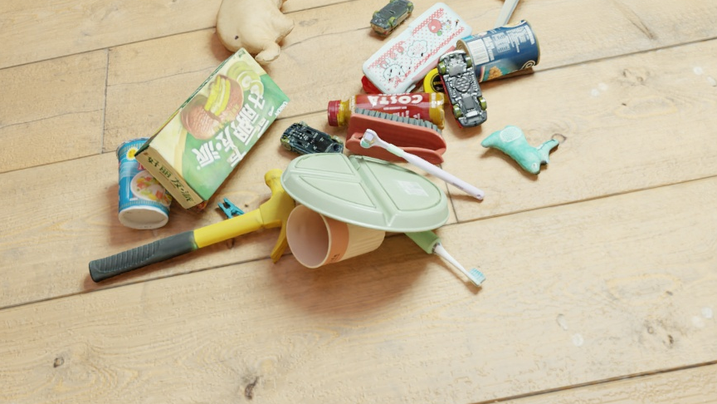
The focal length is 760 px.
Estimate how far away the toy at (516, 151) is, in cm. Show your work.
Edges: (494, 132), (548, 163)
Real span ≈ 9.0 cm
Span in the image = sqrt((548 - 494)^2 + (163 - 132)^2) = 62 px
Depth = focal length * real span / span in the image = 760 * 9.0 / 62 = 110.3 cm
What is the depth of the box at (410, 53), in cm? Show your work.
Edges: (376, 88), (456, 12)
Real span ≈ 17.6 cm
Span in the image = sqrt((456 - 376)^2 + (88 - 12)^2) = 110 px
Depth = focal length * real span / span in the image = 760 * 17.6 / 110 = 121.6 cm
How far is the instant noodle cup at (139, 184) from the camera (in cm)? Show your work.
Edges: (142, 137), (145, 229)
Real span ≈ 13.5 cm
Span in the image = sqrt((145 - 142)^2 + (229 - 137)^2) = 92 px
Depth = focal length * real span / span in the image = 760 * 13.5 / 92 = 111.5 cm
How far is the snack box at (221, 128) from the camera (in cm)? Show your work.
Edges: (268, 74), (161, 185)
Real span ≈ 22.8 cm
Span in the image = sqrt((268 - 161)^2 + (185 - 74)^2) = 154 px
Depth = focal length * real span / span in the image = 760 * 22.8 / 154 = 112.5 cm
